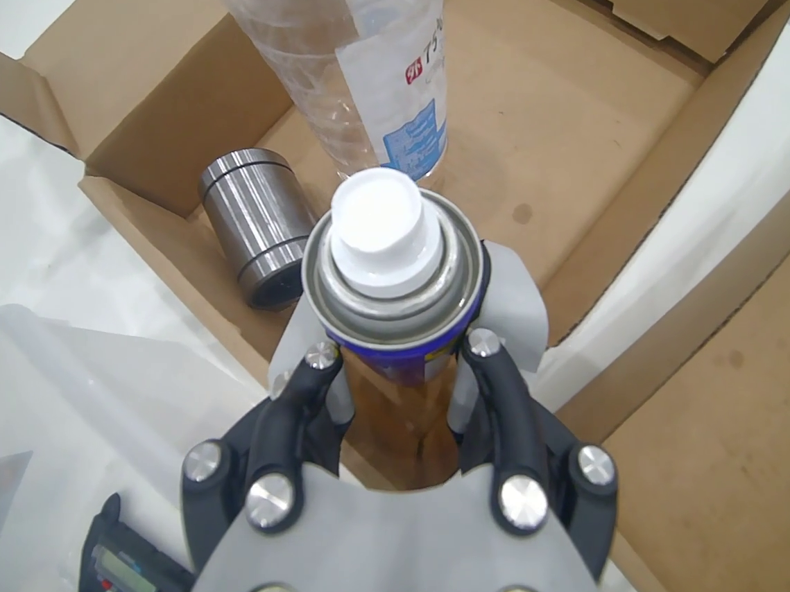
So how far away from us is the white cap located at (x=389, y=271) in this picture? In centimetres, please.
It's about 7 centimetres away.
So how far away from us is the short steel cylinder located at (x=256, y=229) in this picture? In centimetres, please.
It's about 15 centimetres away.
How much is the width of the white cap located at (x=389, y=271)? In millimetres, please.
That'd be about 24 millimetres.
